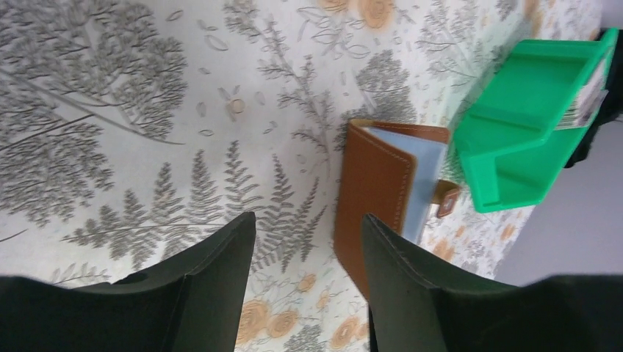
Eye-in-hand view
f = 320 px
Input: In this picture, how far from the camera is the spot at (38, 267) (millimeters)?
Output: 135 mm
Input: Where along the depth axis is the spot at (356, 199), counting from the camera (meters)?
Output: 0.224 m
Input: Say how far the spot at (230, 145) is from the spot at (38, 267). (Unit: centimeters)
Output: 10.0 cm
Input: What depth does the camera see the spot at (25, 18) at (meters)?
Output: 0.107 m
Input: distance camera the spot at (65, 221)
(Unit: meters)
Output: 0.135 m
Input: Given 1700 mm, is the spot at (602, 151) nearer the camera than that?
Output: yes
